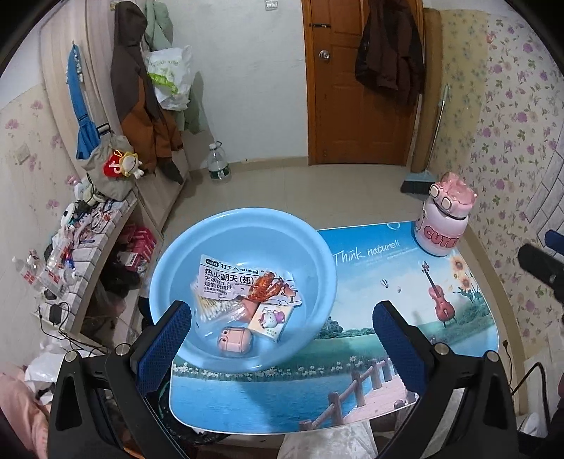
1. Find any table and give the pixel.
x=370, y=339
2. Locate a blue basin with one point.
x=169, y=261
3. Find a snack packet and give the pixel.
x=243, y=282
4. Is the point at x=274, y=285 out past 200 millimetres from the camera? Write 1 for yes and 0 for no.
1
